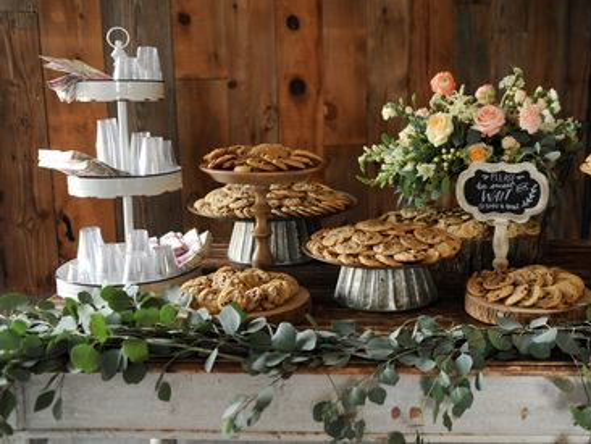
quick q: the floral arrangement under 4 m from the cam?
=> yes
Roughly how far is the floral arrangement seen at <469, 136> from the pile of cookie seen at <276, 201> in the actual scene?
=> The distance separating the floral arrangement seen at <469, 136> and the pile of cookie seen at <276, 201> is roughly 0.50 m.
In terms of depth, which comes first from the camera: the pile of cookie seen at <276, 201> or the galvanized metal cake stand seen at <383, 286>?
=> Of the two, the pile of cookie seen at <276, 201> and the galvanized metal cake stand seen at <383, 286>, the one nearest the camera is the galvanized metal cake stand.
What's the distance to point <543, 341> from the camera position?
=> The camera is separated from point <543, 341> by 1.71 m.
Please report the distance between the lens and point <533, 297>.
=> Measured from the camera, point <533, 297> is 1.83 m away.
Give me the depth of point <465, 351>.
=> From the viewpoint of this photo, point <465, 351> is 1.71 m away.
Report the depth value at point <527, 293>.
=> Point <527, 293> has a depth from the camera of 1.86 m.
